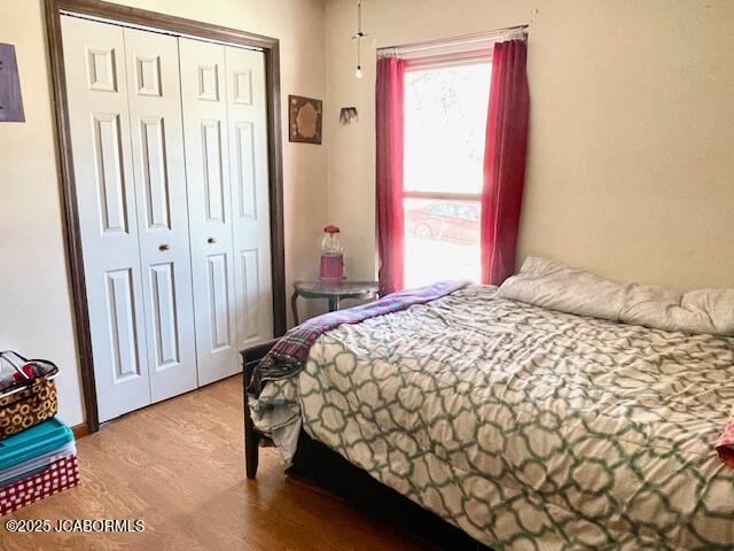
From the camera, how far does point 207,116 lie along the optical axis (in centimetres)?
312

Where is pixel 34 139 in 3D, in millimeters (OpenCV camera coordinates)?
(-1492, -611, 2416)

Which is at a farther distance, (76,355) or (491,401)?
(76,355)

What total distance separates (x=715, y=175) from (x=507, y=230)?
0.99 metres

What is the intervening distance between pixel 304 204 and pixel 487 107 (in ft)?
4.68

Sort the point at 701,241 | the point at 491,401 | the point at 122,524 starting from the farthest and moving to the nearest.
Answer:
the point at 701,241 → the point at 122,524 → the point at 491,401

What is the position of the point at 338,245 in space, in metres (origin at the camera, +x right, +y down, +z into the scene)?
(-0.20, -0.22, 3.82)

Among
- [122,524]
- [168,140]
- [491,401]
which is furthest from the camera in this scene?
[168,140]

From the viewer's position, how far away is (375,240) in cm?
366

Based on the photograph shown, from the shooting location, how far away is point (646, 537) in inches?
53.2

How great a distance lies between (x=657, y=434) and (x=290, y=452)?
4.54ft

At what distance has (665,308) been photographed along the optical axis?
7.91 feet

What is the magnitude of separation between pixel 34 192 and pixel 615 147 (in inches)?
108

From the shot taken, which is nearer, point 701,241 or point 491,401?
point 491,401

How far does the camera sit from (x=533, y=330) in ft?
7.66

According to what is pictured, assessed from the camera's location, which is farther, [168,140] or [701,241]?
[168,140]

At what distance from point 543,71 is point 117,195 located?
7.56 ft

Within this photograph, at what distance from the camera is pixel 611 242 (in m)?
2.72

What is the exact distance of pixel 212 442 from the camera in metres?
2.68

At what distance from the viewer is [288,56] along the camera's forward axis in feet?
11.5

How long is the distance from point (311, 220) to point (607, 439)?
8.92ft

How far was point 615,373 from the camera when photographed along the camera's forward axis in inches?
72.9

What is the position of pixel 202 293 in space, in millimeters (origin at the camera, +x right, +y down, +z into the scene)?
(-992, 107, 3240)
